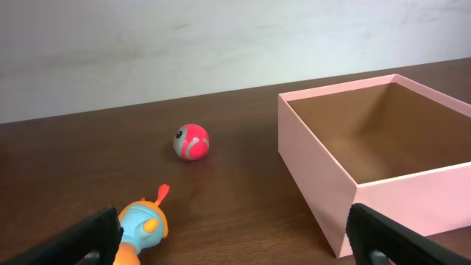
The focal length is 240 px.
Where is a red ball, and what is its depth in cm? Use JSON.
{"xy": [190, 142], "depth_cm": 37.6}
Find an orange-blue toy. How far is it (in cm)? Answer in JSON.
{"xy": [143, 226], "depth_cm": 24.6}
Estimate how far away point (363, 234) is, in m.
0.09
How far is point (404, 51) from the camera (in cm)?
63.0
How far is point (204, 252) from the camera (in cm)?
26.4
